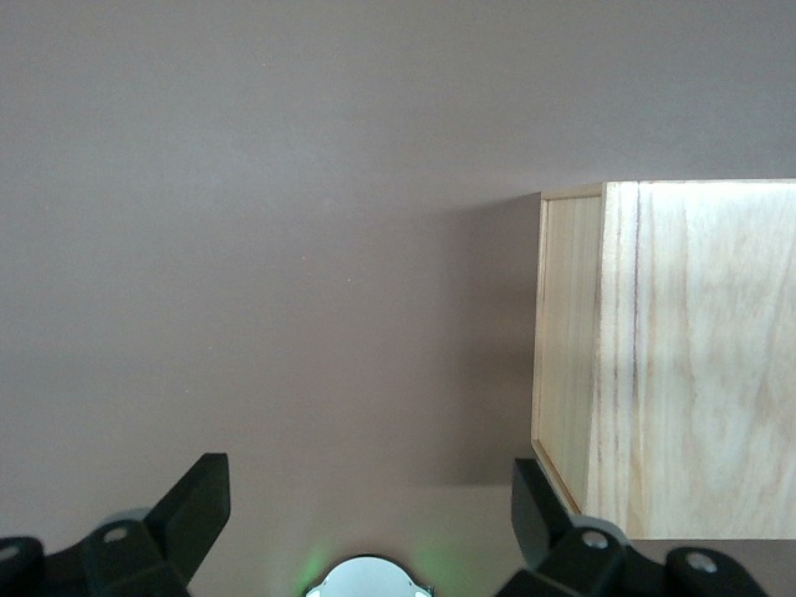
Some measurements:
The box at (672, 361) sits thirty-seven centimetres from the gripper's fingertips.
